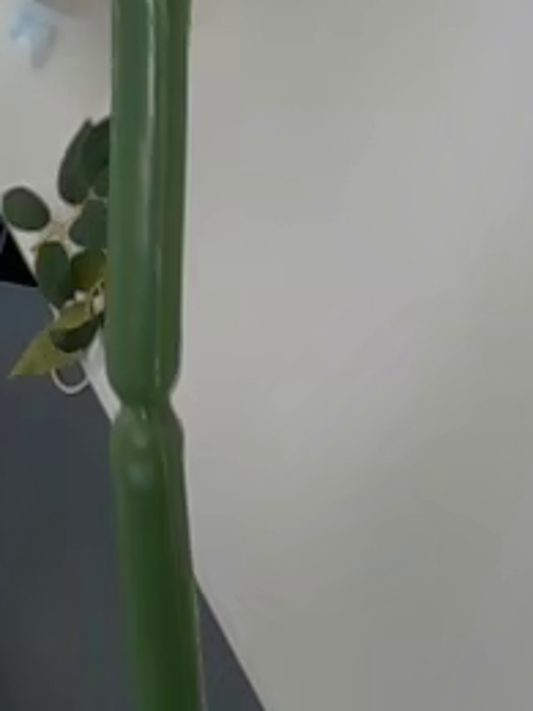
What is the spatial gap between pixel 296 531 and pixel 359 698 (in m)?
0.080

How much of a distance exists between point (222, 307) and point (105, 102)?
0.195m

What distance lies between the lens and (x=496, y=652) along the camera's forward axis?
434 mm

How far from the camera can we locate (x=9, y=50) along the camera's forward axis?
2.590 feet

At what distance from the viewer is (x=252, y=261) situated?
0.563m

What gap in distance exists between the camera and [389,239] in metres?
0.497

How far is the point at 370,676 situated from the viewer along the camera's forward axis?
476 mm

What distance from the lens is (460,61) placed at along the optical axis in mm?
478

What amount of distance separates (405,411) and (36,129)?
391 millimetres

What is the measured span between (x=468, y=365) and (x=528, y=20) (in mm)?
148

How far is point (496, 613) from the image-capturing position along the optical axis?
43.5 centimetres

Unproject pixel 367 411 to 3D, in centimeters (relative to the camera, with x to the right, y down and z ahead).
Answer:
(4.5, 2.5, 49.4)

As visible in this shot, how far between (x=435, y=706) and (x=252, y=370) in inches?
7.31

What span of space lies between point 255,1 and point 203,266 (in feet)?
0.493

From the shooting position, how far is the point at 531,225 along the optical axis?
1.454 ft

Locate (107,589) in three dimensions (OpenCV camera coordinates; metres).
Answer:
(-0.267, 0.390, 1.812)

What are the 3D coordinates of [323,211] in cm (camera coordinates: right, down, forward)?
(2.8, -7.1, 52.8)

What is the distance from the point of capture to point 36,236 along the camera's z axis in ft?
2.324
